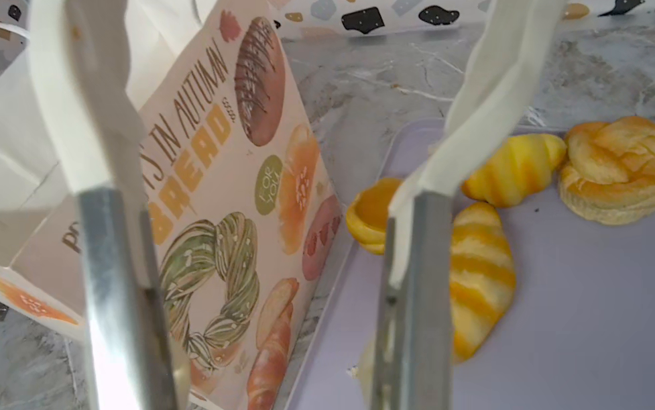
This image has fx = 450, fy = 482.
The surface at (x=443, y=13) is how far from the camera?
0.603 meters.

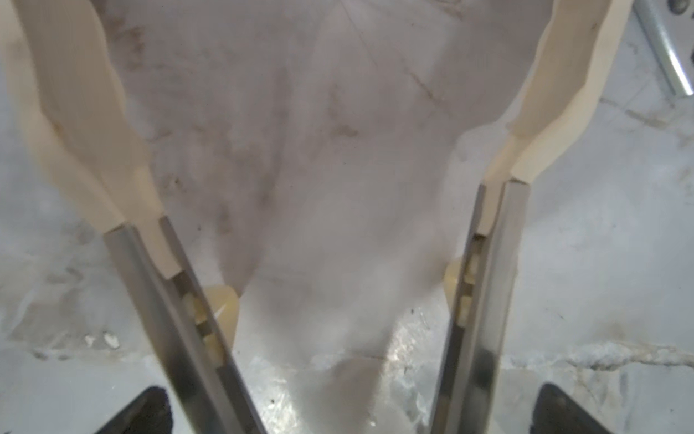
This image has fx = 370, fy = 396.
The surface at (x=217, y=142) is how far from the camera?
0.108 meters.

